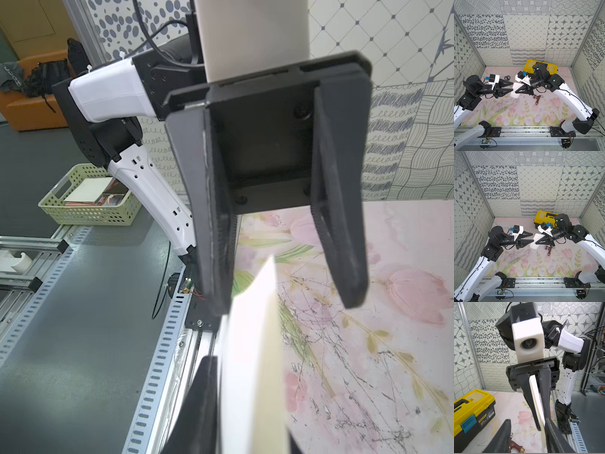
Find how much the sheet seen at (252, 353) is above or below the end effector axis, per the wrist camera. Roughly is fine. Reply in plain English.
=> Looking through the wrist camera, the vertical separation between the gripper's forward line and the sheet seen at (252, 353) is 1 inch up.
